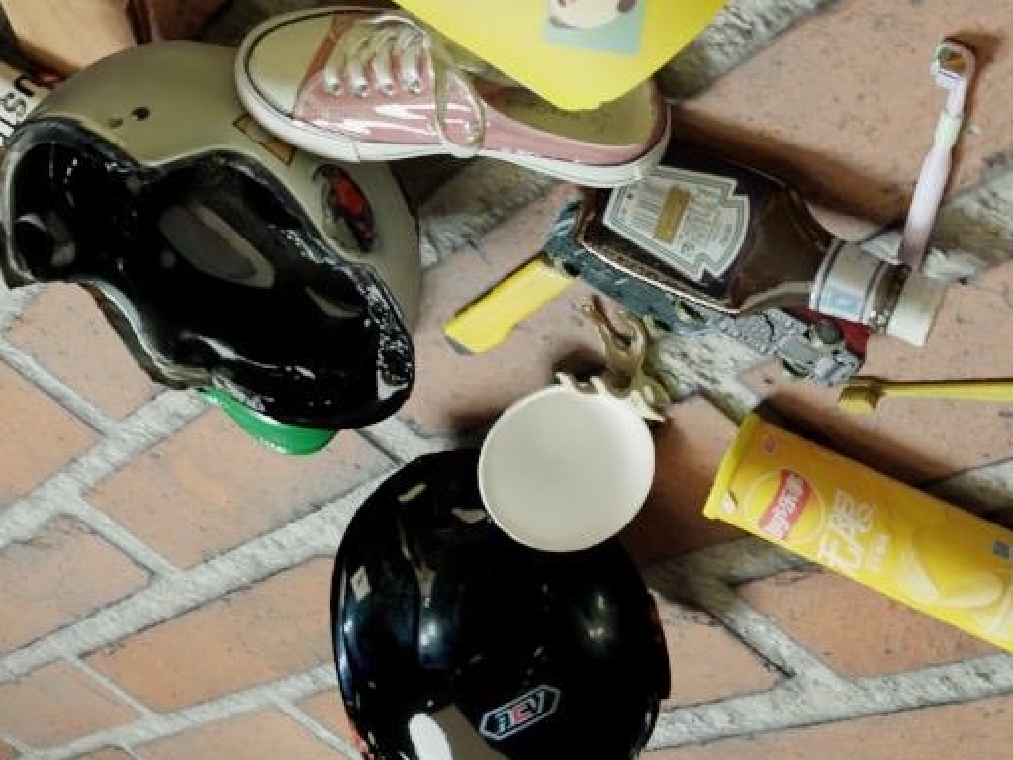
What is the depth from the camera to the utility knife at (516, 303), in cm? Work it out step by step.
Edges: (452, 347), (564, 266)
Actual size across the line of sight ≈ 8.9 cm
Apparent size = sqrt((564 - 452)^2 + (347 - 266)^2) = 138 px
Focal length ≈ 1820 px
Depth = focal length * actual size / apparent size = 1820 * 8.9 / 138 = 117.4 cm
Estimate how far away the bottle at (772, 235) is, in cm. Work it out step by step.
Edges: (590, 188), (931, 330)
Actual size across the line of sight ≈ 19.5 cm
Apparent size = sqrt((931 - 590)^2 + (330 - 188)^2) = 369 px
Depth = focal length * actual size / apparent size = 1820 * 19.5 / 369 = 96.2 cm
